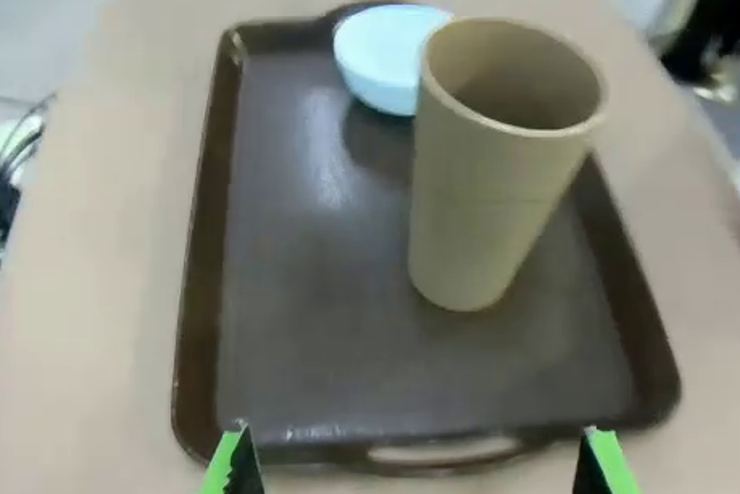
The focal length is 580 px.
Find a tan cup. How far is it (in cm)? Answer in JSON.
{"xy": [500, 163], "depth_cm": 23.6}
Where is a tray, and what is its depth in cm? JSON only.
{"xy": [307, 293], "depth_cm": 35.6}
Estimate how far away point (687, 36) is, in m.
1.918
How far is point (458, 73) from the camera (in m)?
0.279
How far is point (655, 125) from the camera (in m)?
0.488
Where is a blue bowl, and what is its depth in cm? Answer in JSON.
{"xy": [389, 54], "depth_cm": 43.7}
